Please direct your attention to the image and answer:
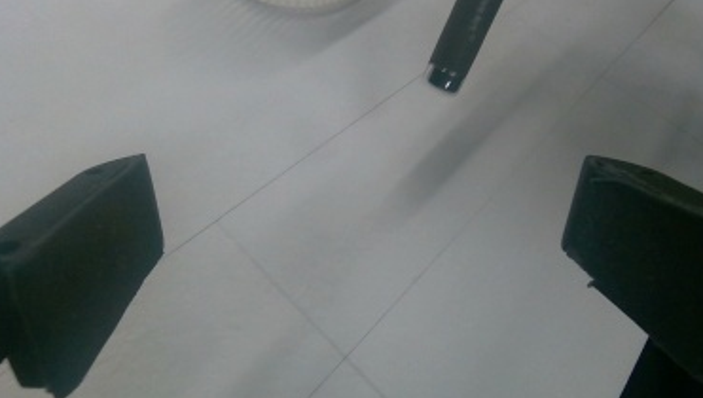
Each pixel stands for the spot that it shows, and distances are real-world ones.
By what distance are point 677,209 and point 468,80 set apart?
253mm

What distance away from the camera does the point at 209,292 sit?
7.44 inches

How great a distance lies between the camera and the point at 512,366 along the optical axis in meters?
0.200

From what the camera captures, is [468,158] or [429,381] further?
[468,158]

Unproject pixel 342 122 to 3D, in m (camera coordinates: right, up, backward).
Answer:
(-0.006, 0.048, -0.258)

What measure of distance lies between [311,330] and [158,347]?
0.067 metres

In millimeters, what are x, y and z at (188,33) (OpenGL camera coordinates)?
(-108, 110, -271)

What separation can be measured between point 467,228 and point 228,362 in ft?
0.474

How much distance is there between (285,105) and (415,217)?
10.6 cm

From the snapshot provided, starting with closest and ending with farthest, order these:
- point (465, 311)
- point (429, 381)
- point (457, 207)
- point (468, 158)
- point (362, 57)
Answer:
point (429, 381) < point (465, 311) < point (457, 207) < point (468, 158) < point (362, 57)

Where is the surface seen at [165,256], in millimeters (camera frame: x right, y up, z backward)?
(-89, -28, -193)

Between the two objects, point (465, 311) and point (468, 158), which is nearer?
point (465, 311)

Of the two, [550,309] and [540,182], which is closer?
[550,309]

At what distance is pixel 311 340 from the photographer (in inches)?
7.38

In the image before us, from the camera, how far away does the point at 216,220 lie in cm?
20.8

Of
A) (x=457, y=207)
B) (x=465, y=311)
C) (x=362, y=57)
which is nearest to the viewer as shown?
(x=465, y=311)

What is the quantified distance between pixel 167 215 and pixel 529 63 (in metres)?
0.284

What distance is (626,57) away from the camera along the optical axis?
0.354 m

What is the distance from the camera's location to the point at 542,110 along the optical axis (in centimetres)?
30.0

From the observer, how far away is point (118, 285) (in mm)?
71

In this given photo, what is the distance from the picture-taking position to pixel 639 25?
0.385 metres

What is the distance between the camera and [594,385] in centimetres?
20.4

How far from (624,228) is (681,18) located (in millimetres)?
457
